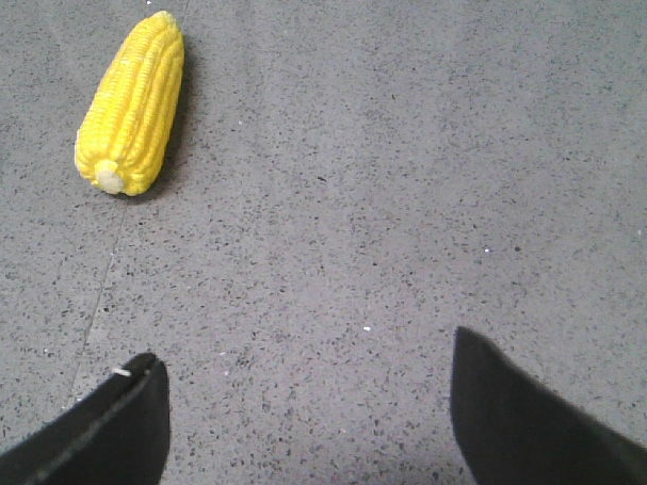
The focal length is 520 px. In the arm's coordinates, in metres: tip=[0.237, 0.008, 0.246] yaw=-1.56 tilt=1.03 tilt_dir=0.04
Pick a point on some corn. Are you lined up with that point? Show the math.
Corn: at (122, 138)
Where the gripper would land if lowered straight down: below the image
Gap right in the image ~ -0.113 m
Gap up in the image ~ 0.192 m
Image right, in the arm's axes = (cos(yaw), sin(yaw)) = (cos(-1.56), sin(-1.56)) = (0.011, -1.000)
Image up, in the arm's axes = (-sin(yaw), cos(yaw)) = (1.000, 0.011)
Move = gap right * image right + gap up * image up = -0.113 * (0.011, -1.000) + 0.192 * (1.000, 0.011) = (0.191, 0.115) m
Target = tip + move = (0.237, 0.008) + (0.191, 0.115) = (0.428, 0.123) m
Length of the move = sqrt(0.191**2 + 0.115**2) = 0.223 m
Lined up (within 0.02 m)? 0.223 >= 0.02, so no
